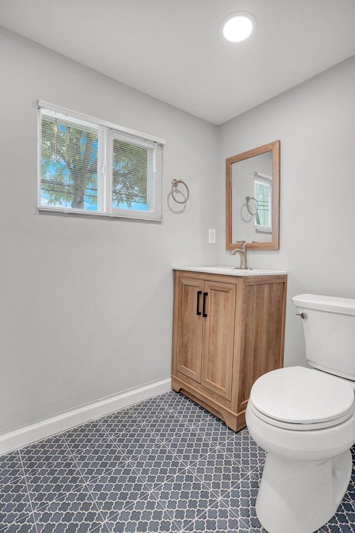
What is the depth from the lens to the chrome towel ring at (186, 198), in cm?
224.4
